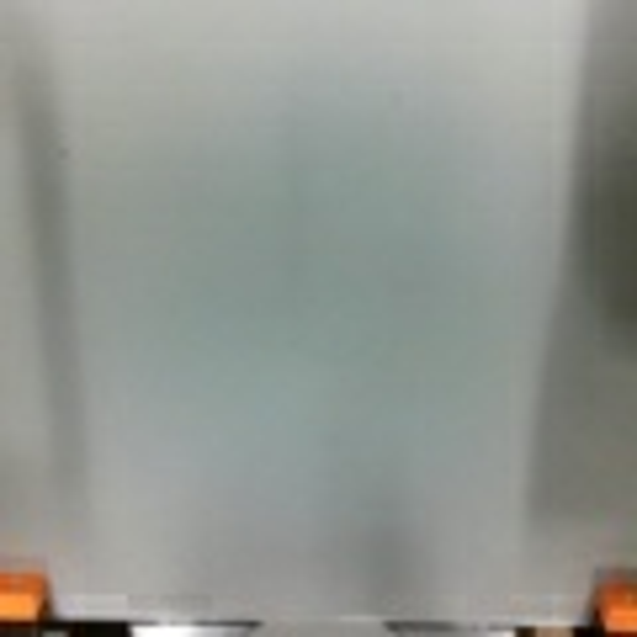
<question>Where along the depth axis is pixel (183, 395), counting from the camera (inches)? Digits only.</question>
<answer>13.7</answer>
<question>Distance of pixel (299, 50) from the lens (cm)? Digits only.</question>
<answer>29.8</answer>
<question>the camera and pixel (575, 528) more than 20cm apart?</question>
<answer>yes</answer>
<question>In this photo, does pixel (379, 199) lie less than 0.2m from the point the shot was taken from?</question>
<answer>no</answer>
